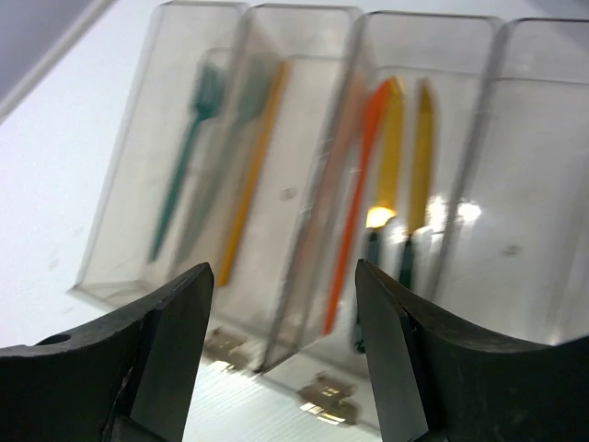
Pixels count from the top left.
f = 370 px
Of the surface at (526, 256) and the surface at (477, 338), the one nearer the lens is the surface at (477, 338).
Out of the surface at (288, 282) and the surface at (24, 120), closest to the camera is the surface at (288, 282).
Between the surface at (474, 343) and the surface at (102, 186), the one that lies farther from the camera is the surface at (102, 186).
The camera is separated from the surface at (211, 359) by twenty-four centimetres.
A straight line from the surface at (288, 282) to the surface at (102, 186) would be twenty-four centimetres long.
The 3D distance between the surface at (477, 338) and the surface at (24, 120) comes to fifty centimetres.
